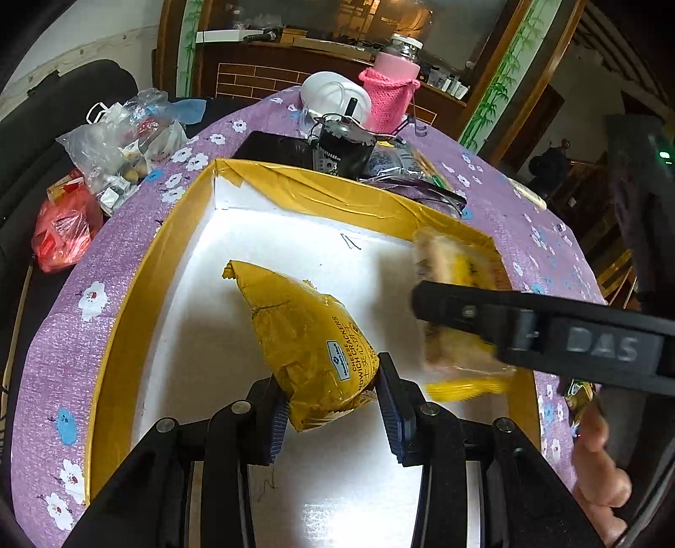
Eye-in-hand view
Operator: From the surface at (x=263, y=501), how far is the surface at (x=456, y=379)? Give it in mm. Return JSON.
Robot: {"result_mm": 115}
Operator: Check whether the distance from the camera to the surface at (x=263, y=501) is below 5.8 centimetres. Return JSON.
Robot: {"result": false}
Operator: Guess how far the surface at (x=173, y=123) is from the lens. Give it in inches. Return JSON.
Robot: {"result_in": 23.7}
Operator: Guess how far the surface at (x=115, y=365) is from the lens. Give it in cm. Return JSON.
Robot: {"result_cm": 7.6}
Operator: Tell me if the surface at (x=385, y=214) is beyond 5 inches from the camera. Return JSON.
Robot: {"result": true}
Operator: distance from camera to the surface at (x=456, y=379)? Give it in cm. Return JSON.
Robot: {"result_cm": 11.7}
